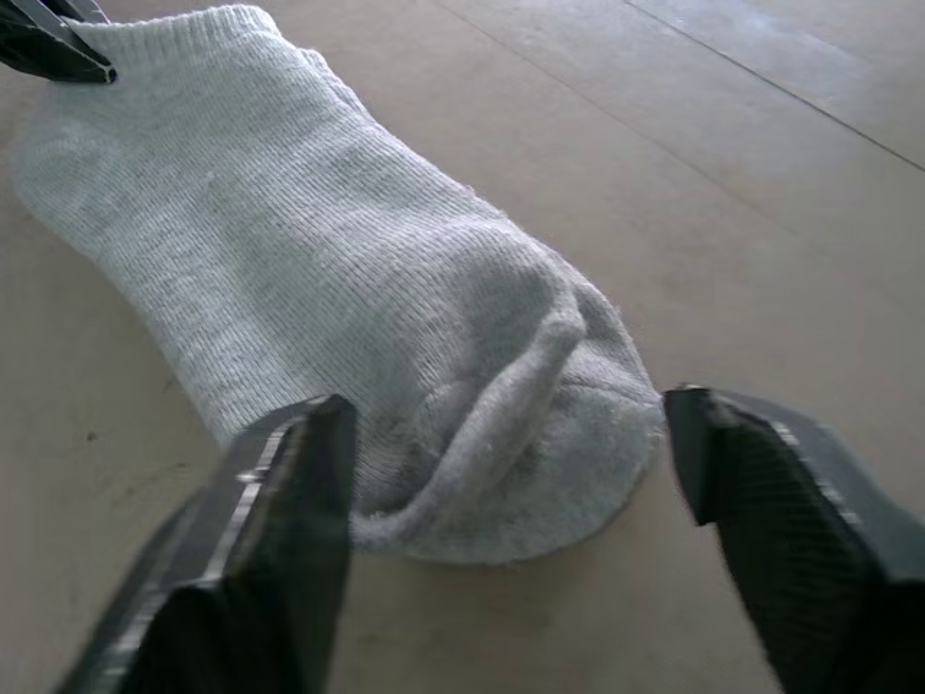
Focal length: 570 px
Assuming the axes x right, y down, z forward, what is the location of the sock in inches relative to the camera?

[-1.6, -0.8, 5.4]

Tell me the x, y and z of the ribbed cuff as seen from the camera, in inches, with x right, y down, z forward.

[-4.0, -3.6, 6.8]

